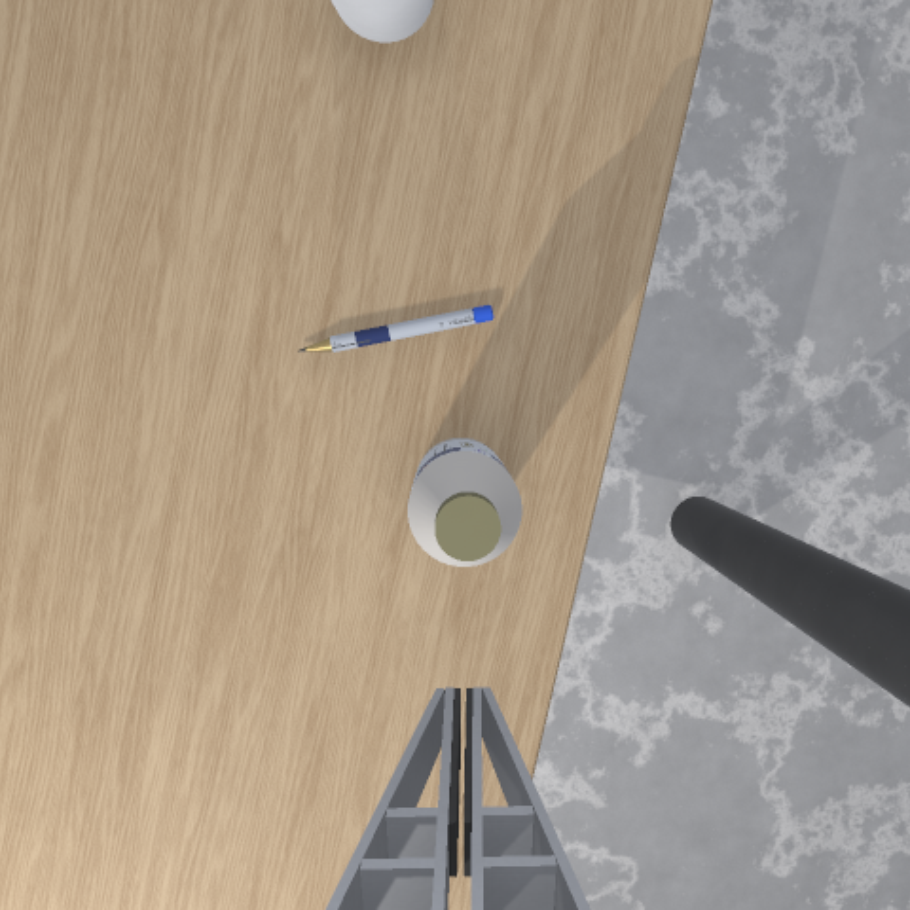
You're trying to reach the pen. Move left or right?

Left for the pen.

how far is the hand from pixel (188,171) at the finger tips

Close to 42.1 centimeters.

How long is a straight line from the fingertips to the bottle?

19.7 centimeters, roughly.

In your own frame, how far and which ways do you need to move to touch pixel (613,71)?

Move 8.9 centimeters to the right, 14.8 centimeters up and 40.3 centimeters forward.

The gripper tips — how far from pixel (198,704)?

My estimate: 41.1 centimeters.

Tell me the distance from the viewpoint to the pen.

45.3 centimeters or so.

